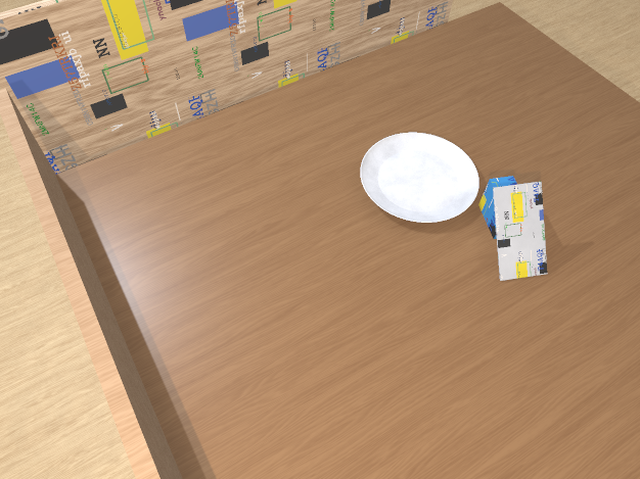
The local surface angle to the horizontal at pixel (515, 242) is 43 deg.
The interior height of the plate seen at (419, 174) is 0.015 metres.
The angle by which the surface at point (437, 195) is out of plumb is 90 deg.
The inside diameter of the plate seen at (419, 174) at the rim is 0.205 metres.
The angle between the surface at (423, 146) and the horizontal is 20 deg.
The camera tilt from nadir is 34 deg.
